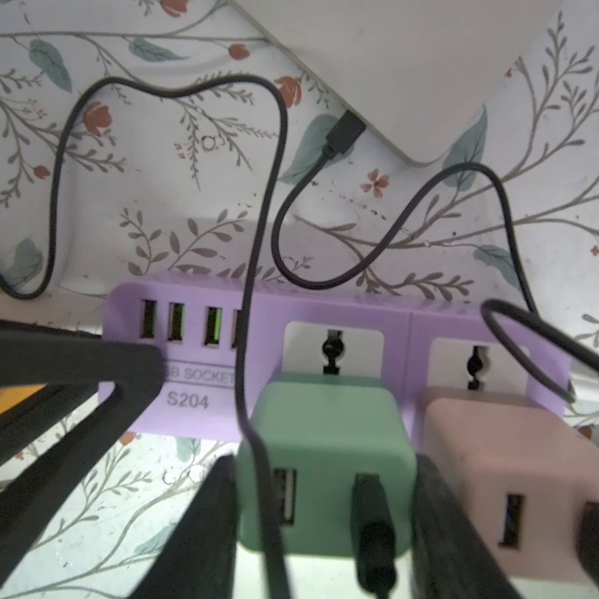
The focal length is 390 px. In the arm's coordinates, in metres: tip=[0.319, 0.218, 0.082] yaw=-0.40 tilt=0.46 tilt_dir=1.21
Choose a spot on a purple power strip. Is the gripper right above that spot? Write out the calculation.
Purple power strip: pixel (196, 390)
Where the gripper would land: (326, 481)
Offset right in the picture ≈ -0.044 m
Offset up in the picture ≈ 0.010 m
Picture right, in the arm's axes = (cos(yaw), sin(yaw)) = (cos(-0.40), sin(-0.40)) = (0.921, -0.389)
Picture up, in the arm's axes = (-sin(yaw), cos(yaw)) = (0.389, 0.921)
Move = offset right · picture right + offset up · picture up = -0.044 · (0.921, -0.389) + 0.010 · (0.389, 0.921) = (-0.037, 0.026) m
Target = tip + move = (0.319, 0.218) + (-0.037, 0.026) = (0.282, 0.244) m
Distance to move = √((-0.037)² + 0.026²) = 0.045 m
Lined up (within 0.02 m)? 0.045 ≥ 0.02, so no
